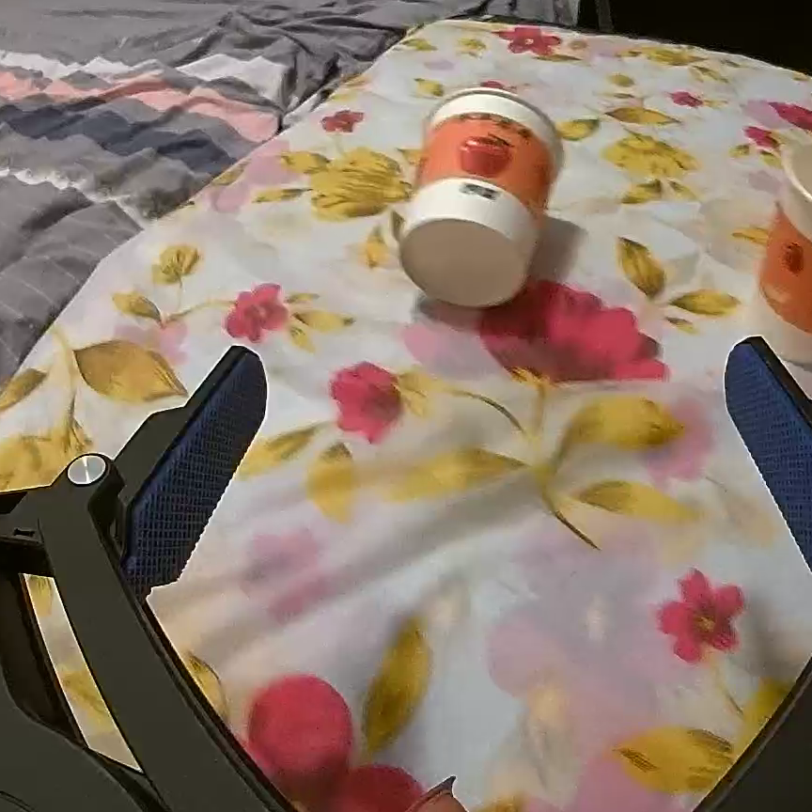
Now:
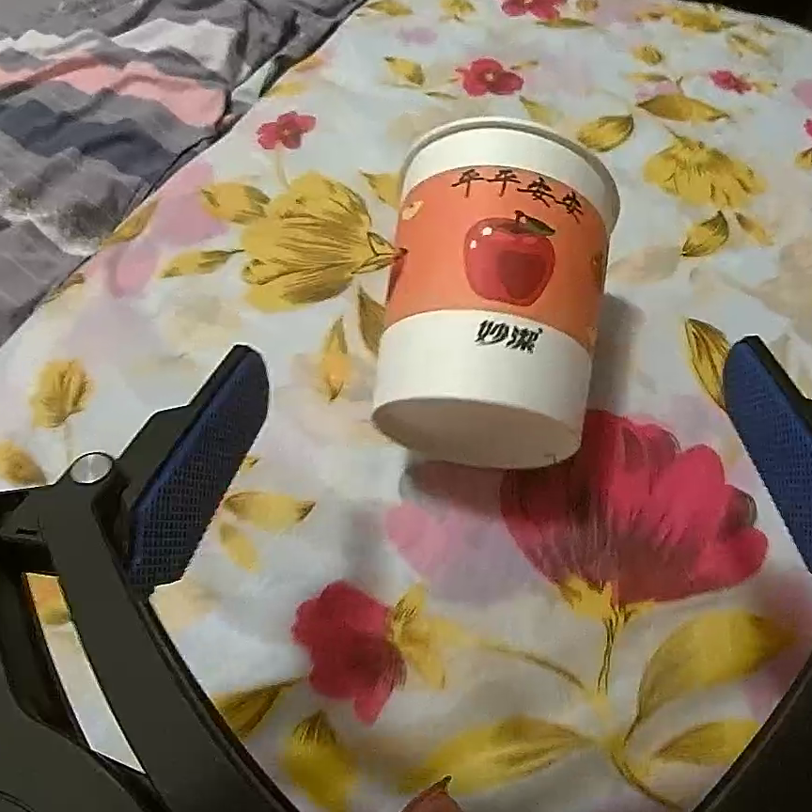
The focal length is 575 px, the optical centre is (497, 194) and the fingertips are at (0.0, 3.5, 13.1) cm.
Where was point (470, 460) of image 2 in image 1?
[460, 299]
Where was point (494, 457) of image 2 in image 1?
[474, 289]
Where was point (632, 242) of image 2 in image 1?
[585, 193]
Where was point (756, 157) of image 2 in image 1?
[695, 148]
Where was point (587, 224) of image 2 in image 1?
[537, 147]
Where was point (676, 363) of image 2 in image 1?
[609, 262]
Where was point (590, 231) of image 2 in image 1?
[538, 151]
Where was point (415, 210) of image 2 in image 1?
[434, 138]
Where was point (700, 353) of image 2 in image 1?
[627, 257]
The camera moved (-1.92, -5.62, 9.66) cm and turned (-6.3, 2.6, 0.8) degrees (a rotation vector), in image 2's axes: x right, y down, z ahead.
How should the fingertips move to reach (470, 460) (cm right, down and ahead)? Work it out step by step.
Match in image 1: (460, 299)
Lens distortion: too large to triangulate
Depth by eye ≈ 14.3 cm
Right of the camera ≈ -0.7 cm
Down from the camera ≈ 7.2 cm
Offset = (right, down, depth) - fingertips = (-0.7, 7.2, 14.3) - (0.0, 3.5, 13.1) = (-0.7, 3.7, 1.2) cm
Is that point where the fingertips would close? no
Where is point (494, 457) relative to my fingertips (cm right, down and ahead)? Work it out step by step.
Match in image 1: (474, 289)
Lens distortion: too large to triangulate
Depth by eye ≈ 14.0 cm
Right of the camera ≈ -0.1 cm
Down from the camera ≈ 6.9 cm
Offset = (right, down, depth) - fingertips = (-0.1, 6.9, 14.0) - (0.0, 3.5, 13.1) = (-0.1, 3.4, 0.9) cm
Is that point where the fingertips would close? no
